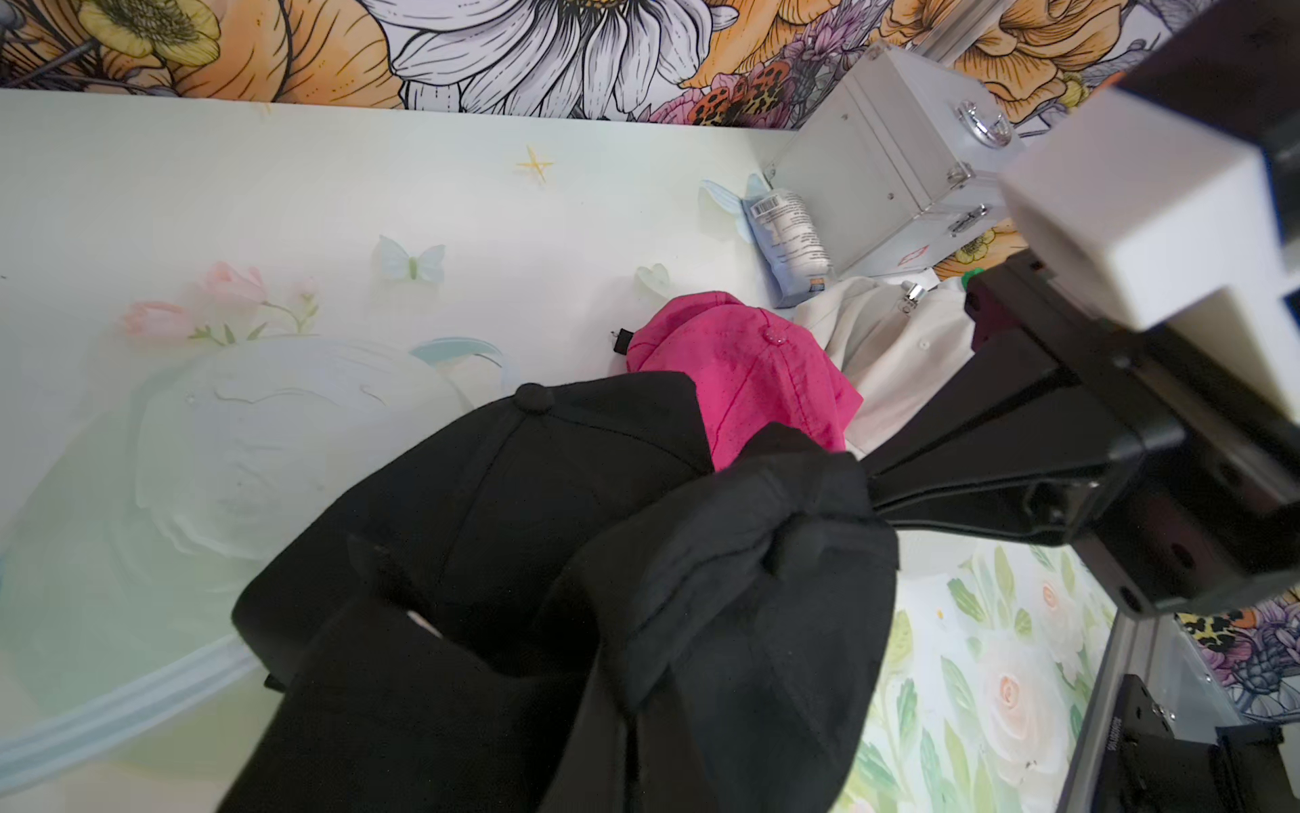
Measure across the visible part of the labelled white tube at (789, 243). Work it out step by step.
Physical size: about 6.4 cm
Opposite edges: (762, 255), (816, 233)
Size in the image = sqrt((816 - 762)^2 + (255 - 233)^2) = 58 px
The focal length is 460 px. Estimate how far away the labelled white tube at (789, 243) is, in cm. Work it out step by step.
Depth = focal length * physical size / size in the image = 460 * 6.4 / 58 = 50.8 cm
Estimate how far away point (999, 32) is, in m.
0.61
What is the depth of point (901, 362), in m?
0.37
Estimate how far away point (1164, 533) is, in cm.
13.8
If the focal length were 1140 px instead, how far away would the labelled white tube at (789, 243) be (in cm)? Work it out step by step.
Depth = focal length * physical size / size in the image = 1140 * 6.4 / 58 = 125.8 cm
